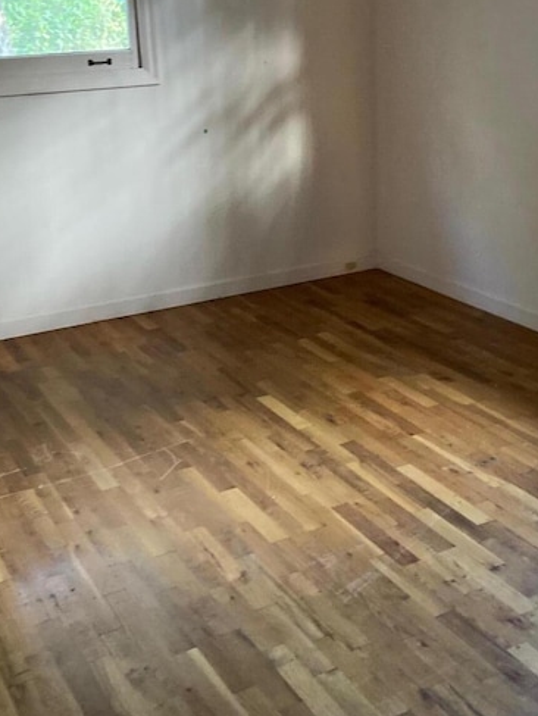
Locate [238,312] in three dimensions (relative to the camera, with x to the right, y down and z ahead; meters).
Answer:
(-0.14, -0.22, 4.79)

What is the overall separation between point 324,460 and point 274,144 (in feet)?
6.89

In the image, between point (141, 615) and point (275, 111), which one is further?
point (275, 111)

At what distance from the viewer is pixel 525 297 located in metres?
4.38

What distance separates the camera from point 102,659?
242cm

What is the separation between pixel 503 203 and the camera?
4377 mm

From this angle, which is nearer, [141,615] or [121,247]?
[141,615]

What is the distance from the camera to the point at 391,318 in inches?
182

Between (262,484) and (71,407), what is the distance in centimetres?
98

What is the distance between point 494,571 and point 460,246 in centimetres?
234

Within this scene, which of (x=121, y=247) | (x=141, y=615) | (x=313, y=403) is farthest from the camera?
(x=121, y=247)

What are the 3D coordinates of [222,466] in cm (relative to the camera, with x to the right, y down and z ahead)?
(-15, 35, 331)

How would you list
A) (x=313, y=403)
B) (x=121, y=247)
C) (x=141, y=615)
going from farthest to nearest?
1. (x=121, y=247)
2. (x=313, y=403)
3. (x=141, y=615)

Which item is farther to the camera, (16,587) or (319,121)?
(319,121)

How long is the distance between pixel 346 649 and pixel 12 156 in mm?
2808

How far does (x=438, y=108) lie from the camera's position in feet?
15.2

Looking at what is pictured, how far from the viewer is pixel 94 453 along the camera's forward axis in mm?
3455

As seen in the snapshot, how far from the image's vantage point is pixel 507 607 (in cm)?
251

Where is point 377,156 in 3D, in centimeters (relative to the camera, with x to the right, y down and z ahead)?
(56, -105, 518)

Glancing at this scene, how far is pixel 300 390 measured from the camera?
12.7 feet

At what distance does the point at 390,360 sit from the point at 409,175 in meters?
1.26

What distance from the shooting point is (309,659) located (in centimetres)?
237

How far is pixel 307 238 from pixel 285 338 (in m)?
0.91
